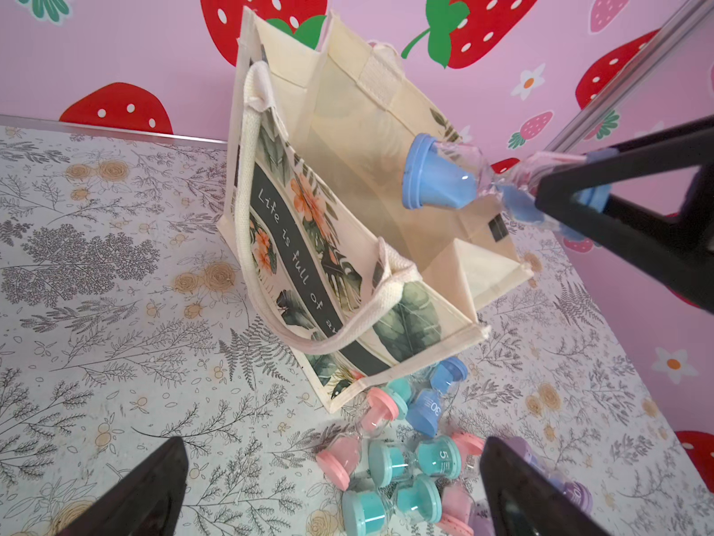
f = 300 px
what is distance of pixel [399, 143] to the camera 29.4 cm
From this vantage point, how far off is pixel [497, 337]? 50.2 cm
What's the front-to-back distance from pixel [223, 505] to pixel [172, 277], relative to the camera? 9.1 cm
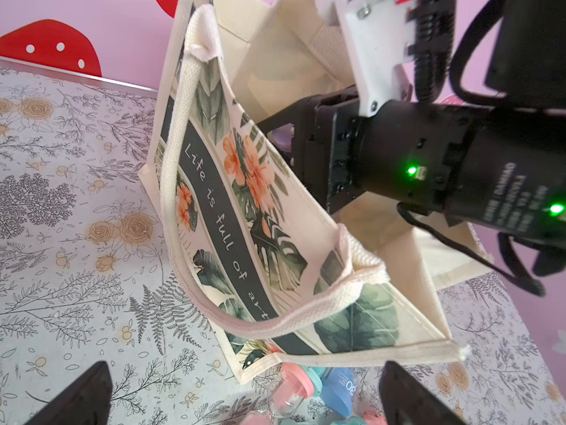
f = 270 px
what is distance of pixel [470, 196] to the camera 13.6 cm
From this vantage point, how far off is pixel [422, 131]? 14.7 cm
